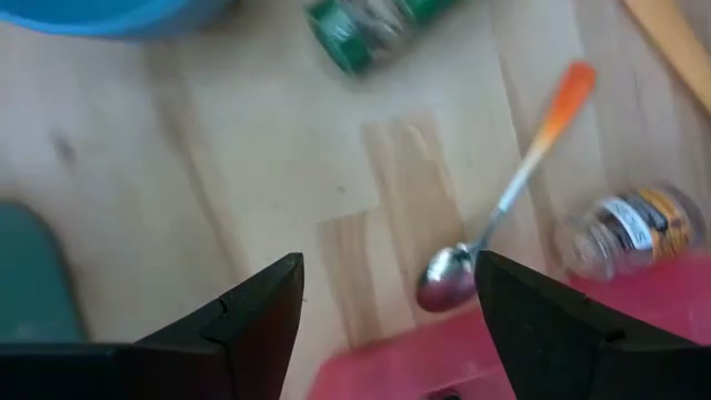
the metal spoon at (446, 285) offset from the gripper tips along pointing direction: 8.8 cm.
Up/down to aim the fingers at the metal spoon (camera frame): Down.
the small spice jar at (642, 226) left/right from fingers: 13.1 cm right.
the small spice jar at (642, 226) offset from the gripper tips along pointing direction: 6.6 cm.
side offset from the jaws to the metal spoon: 4.1 cm right.
